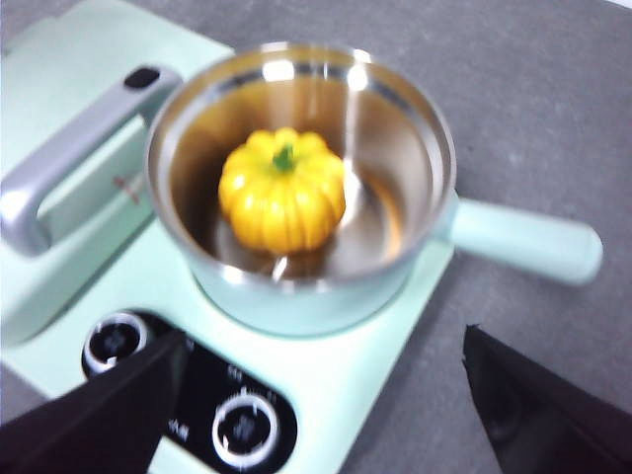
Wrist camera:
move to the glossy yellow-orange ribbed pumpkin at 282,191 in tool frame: 1.0 in to the left / 0.1 in up / 5.7 in forward
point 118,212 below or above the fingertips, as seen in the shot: above
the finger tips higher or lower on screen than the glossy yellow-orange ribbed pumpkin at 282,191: lower
